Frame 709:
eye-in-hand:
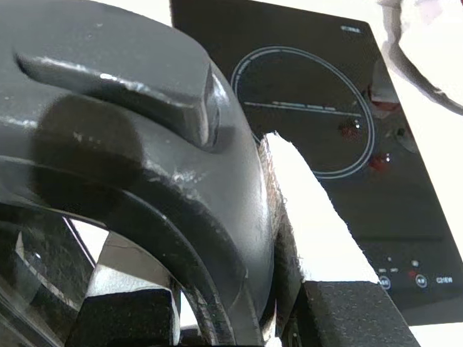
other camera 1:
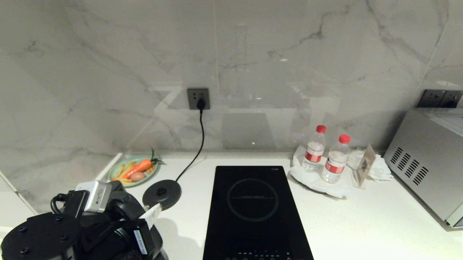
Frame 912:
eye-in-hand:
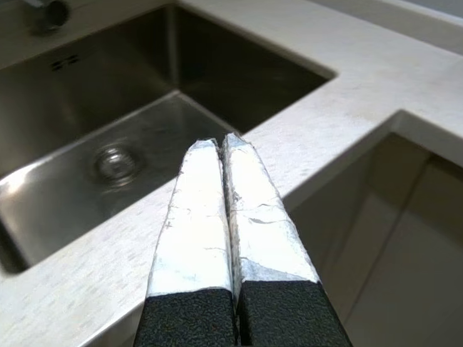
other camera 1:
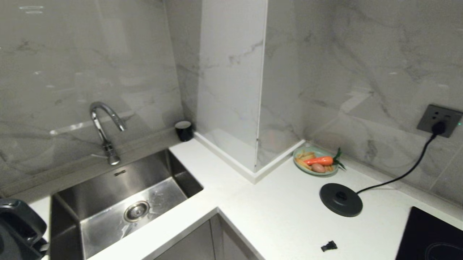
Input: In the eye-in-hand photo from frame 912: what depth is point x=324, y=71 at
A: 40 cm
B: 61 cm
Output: B
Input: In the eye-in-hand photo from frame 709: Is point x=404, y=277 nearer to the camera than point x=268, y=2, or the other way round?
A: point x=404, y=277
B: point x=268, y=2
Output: A
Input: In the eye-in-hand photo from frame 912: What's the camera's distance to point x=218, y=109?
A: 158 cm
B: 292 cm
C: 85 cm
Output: C
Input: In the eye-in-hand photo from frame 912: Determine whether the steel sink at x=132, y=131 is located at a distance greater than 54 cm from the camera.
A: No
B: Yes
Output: B
